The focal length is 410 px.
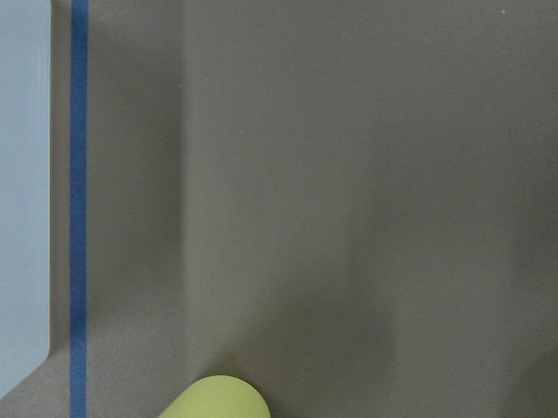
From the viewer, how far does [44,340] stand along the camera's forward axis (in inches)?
9.40

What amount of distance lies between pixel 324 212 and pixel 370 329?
0.237 feet

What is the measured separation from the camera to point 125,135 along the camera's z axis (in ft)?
0.77

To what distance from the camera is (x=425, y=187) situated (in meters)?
0.23

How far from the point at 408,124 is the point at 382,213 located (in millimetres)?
53

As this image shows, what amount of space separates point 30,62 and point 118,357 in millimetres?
180

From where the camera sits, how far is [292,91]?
23.1 cm

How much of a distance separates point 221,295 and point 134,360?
65mm

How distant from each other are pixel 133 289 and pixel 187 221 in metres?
0.05

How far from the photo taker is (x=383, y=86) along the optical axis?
9.03 inches

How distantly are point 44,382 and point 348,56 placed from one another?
0.860ft

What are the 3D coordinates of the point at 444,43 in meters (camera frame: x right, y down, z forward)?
(0.093, -0.095, 0.228)

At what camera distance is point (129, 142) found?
0.774 feet

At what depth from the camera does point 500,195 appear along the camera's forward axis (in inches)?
9.01

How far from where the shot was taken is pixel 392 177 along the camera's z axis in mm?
231

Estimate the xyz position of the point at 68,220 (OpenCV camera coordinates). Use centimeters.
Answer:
(-12.4, 0.6, 23.8)

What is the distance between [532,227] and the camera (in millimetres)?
229

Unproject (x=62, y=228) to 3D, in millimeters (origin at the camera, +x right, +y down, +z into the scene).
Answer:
(-128, 10, 238)
